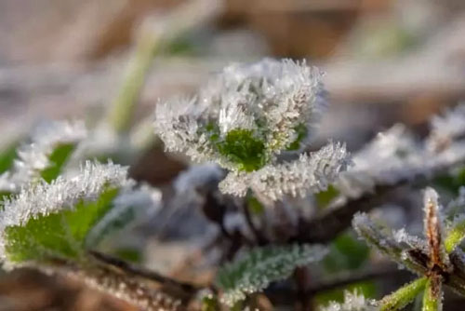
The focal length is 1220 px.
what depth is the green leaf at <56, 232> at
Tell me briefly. It's about 17.9 cm away.
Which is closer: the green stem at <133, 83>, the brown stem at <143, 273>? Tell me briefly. Looks like the brown stem.
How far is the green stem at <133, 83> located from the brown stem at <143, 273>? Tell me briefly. roughly 9.8 cm
